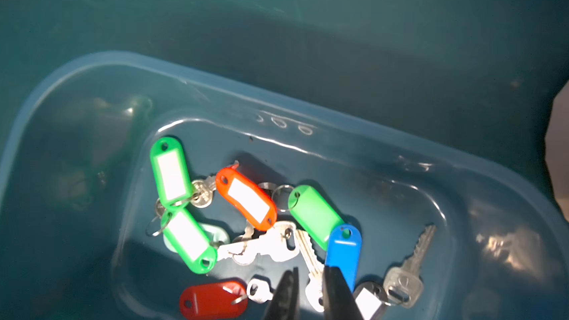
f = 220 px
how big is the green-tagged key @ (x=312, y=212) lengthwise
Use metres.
0.036 metres
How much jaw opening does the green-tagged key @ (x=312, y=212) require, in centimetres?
2.2 centimetres
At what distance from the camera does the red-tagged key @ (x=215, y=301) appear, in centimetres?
15.3 centimetres
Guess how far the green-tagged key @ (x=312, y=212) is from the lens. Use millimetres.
148 millimetres
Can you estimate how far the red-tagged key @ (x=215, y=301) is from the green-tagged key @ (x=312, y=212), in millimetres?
88 millimetres
